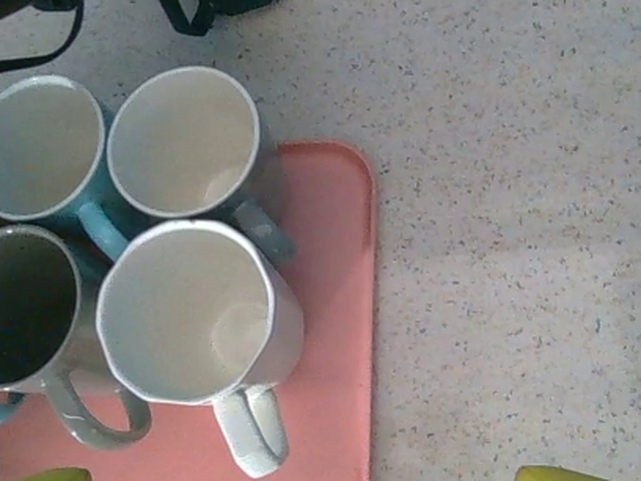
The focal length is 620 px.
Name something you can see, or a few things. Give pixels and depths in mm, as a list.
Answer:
- upright cups (181, 318): 331 mm
- pink tray (330, 280): 376 mm

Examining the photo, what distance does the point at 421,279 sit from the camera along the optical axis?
0.369m

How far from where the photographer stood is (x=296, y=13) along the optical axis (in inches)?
17.23

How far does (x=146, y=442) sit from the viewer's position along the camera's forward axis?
0.368 m

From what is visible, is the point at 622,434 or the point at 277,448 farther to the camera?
the point at 622,434

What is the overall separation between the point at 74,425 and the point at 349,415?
151 millimetres

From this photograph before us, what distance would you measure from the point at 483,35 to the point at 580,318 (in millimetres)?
190

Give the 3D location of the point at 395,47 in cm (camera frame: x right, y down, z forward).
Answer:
(4.9, -12.7, 41.6)

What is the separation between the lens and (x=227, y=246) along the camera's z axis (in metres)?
0.290

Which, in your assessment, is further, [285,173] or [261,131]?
[285,173]

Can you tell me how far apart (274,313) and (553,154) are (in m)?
0.212

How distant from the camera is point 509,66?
39.7 centimetres

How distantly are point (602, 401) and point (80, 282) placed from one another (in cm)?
27.6

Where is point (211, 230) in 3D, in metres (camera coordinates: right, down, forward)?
(-0.050, -0.004, 0.278)

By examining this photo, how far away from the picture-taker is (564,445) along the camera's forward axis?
1.080 feet

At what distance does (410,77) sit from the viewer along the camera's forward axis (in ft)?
1.336

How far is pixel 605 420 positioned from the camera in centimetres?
32.9

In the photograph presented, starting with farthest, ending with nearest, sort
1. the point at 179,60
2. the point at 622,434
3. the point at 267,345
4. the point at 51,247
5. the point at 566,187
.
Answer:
the point at 179,60 → the point at 566,187 → the point at 622,434 → the point at 51,247 → the point at 267,345
